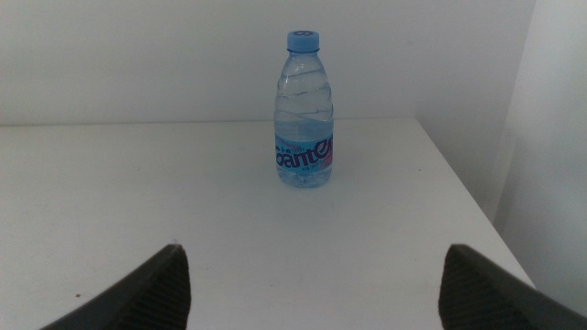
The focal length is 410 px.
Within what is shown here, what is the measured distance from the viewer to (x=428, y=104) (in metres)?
0.628

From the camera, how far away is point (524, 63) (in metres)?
0.589

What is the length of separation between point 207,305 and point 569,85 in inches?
18.82

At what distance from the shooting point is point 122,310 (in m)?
0.081

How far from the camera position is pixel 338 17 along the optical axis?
0.563 m

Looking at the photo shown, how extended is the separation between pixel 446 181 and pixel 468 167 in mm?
238

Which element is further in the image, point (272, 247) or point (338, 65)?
point (338, 65)

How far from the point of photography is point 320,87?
41.6cm

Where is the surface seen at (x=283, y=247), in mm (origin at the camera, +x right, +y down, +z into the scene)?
(-9, 76, 380)

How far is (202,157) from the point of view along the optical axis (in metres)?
0.530

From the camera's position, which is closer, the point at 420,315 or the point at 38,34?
the point at 420,315

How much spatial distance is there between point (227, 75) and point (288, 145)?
0.715 feet

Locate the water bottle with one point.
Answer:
[304, 115]

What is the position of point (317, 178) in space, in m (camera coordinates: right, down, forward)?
(0.026, 0.015, 0.457)

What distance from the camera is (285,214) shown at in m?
0.423

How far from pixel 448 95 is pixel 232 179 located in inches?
13.89

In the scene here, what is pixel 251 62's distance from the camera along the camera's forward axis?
59.2 centimetres

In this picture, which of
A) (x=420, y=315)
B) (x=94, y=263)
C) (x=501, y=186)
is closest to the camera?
(x=420, y=315)
